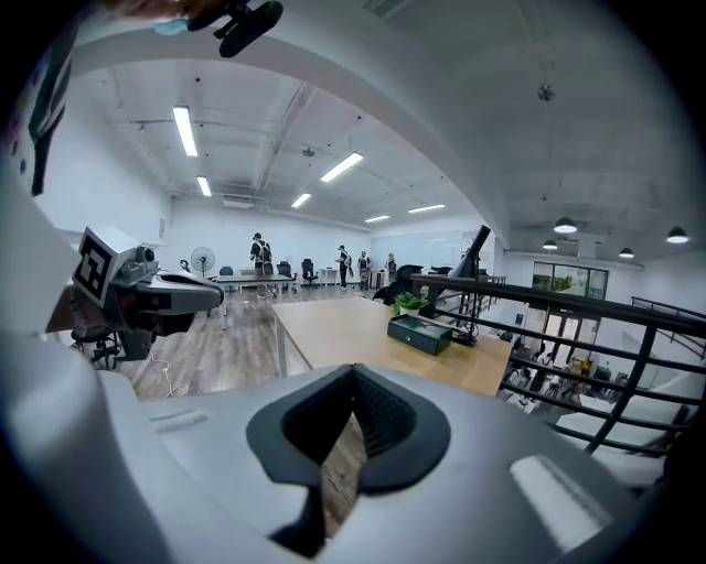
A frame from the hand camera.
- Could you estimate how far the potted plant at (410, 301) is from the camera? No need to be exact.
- 86 cm from the camera.
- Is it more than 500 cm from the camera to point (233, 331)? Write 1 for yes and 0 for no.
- 0
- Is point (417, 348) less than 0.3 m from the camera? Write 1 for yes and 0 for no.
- 0
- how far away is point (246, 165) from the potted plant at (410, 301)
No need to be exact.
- Roughly 494 cm in a straight line.
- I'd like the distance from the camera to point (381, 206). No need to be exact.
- It's about 617 cm away.
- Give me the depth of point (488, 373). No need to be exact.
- Close to 43 cm.
